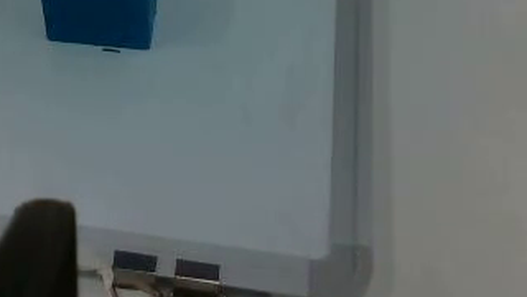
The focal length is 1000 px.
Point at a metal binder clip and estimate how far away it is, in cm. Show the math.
Pixel: (132, 268)
Opposite edges: (111, 282), (155, 282)
Span in the image = 155 - 111 = 44 px
True span ≈ 1.8 cm
Distance from the camera = focal length × true span / span in the image = 1000 × 1.8 / 44 = 40.9 cm
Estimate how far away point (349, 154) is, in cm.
43.1
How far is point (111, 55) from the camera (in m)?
0.469
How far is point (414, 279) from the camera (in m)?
0.398
